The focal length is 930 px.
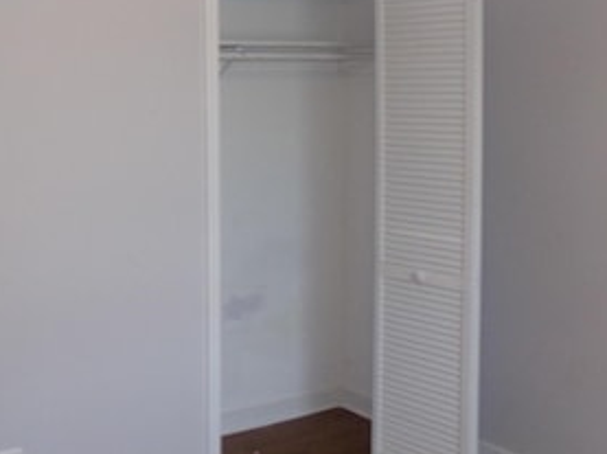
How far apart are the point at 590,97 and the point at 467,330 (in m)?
0.92

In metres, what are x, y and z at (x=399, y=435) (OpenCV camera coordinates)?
(0.35, 0.79, 3.75)

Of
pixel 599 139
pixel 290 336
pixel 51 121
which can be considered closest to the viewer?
pixel 51 121

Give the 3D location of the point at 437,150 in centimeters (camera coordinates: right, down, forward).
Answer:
(47, -28, 345)

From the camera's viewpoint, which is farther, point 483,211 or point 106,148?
point 483,211

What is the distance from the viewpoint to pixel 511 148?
372cm

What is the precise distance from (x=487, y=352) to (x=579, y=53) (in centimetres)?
124

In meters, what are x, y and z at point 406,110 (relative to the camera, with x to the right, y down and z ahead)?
(0.37, -0.43, 3.52)

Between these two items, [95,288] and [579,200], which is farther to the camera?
[579,200]

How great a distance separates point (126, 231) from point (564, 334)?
1685 mm

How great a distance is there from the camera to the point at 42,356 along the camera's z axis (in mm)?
2888

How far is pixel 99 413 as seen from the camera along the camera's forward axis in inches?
120

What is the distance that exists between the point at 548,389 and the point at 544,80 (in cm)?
115

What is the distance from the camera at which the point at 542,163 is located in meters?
3.62

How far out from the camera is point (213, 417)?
3319 millimetres

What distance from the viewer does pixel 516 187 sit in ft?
12.2

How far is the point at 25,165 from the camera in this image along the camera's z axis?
2.76 m

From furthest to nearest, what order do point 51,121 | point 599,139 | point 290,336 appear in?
point 290,336
point 599,139
point 51,121

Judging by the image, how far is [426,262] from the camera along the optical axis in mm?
3560

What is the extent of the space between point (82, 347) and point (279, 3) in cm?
189

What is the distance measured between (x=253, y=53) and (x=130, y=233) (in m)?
1.23

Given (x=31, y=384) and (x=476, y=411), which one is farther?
(x=476, y=411)

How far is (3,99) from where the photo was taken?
106 inches
